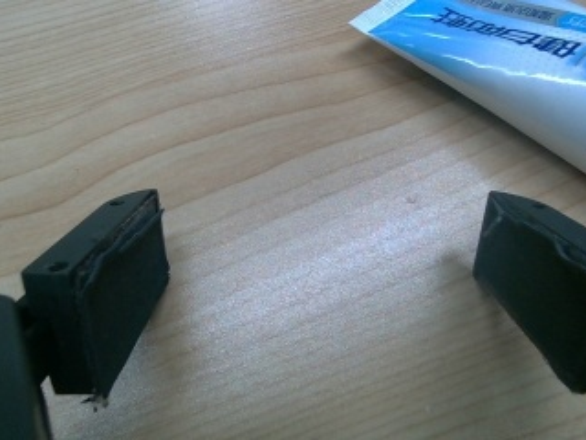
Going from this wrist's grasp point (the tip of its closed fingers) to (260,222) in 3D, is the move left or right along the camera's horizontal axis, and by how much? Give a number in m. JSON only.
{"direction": "left", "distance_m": 0.020}

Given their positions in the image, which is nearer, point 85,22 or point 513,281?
point 513,281

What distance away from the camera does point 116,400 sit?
90mm

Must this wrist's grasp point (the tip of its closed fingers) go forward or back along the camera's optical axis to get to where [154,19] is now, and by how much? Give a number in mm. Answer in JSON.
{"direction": "forward", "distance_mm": 30}

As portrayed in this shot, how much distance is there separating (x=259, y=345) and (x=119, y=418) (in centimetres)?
3.4

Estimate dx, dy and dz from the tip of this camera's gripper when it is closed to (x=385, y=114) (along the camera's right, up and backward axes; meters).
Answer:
(0.018, 0.035, -0.013)

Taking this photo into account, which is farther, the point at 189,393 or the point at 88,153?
the point at 88,153

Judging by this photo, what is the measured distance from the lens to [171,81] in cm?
12.9

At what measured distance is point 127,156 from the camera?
11.7 centimetres

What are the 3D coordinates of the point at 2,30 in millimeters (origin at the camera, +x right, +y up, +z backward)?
(-101, 66, -138)

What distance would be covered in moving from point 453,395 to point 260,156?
0.262 ft

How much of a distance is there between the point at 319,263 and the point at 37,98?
0.339ft

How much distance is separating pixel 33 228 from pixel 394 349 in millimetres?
100

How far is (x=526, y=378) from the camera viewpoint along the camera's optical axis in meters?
0.093

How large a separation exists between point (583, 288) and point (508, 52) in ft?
0.248

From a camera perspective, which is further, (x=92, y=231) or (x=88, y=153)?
(x=88, y=153)

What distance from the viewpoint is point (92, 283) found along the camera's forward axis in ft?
0.209

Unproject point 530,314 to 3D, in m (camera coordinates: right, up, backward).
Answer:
(0.046, -0.018, -0.076)

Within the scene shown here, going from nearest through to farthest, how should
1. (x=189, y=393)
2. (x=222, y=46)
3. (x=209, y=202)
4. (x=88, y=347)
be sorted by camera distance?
(x=88, y=347) → (x=189, y=393) → (x=209, y=202) → (x=222, y=46)

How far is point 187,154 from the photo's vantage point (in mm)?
118

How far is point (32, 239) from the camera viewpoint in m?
0.106

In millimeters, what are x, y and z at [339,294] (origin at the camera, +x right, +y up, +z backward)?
(12, -19, -101)

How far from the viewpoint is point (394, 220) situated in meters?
0.109

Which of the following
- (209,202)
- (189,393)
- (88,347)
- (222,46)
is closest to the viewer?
(88,347)

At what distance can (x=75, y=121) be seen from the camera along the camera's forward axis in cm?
12.2

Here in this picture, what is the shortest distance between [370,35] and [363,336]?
0.091 m

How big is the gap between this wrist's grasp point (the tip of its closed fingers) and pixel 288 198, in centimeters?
1.5
